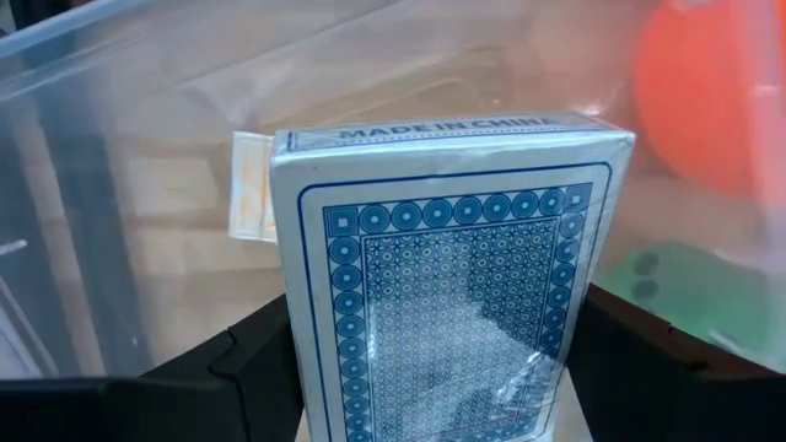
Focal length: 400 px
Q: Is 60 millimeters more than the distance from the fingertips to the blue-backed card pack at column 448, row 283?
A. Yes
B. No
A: A
